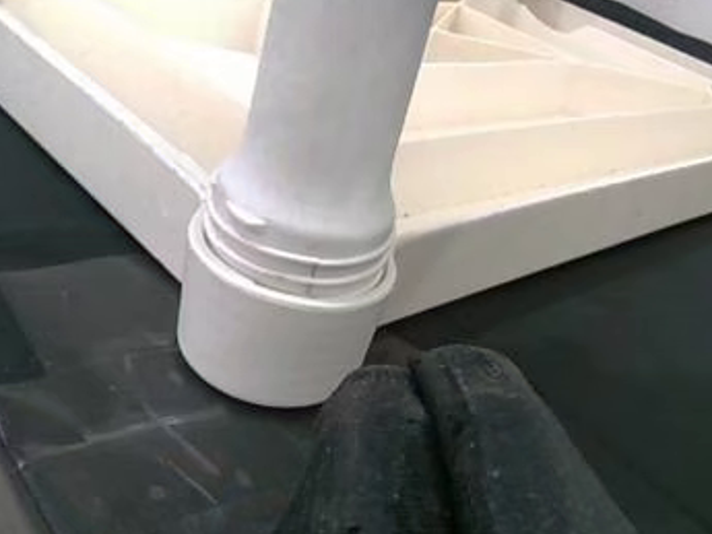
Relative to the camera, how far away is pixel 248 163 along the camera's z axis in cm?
17.6

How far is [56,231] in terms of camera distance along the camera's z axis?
0.809 feet

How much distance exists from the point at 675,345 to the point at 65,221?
0.662 feet

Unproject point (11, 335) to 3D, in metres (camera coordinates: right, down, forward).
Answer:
(-0.082, 0.017, 0.199)

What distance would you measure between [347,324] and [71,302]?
0.077 meters

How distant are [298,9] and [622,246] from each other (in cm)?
22.4

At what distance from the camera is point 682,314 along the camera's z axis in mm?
299

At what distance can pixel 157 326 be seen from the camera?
21.4cm

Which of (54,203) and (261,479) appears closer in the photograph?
(261,479)

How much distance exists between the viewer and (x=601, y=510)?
0.065 meters

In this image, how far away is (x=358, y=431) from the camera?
0.073m

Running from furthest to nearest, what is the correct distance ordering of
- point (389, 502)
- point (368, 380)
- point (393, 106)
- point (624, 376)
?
point (624, 376) → point (393, 106) → point (368, 380) → point (389, 502)

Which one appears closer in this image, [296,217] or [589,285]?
[296,217]

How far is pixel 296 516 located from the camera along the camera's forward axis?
6.9cm

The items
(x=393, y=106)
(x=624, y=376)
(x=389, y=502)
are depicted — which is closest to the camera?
(x=389, y=502)

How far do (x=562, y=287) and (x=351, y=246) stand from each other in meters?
0.134

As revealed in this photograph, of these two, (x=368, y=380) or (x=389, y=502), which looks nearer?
(x=389, y=502)

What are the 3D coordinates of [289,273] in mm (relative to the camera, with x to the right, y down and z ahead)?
(-14, 2, 179)

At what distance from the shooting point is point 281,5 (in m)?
0.156

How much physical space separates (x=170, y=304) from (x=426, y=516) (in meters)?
0.171

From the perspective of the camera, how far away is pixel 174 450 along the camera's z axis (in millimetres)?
179

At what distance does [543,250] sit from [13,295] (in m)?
0.168

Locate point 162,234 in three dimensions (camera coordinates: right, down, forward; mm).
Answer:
(-54, -9, 236)
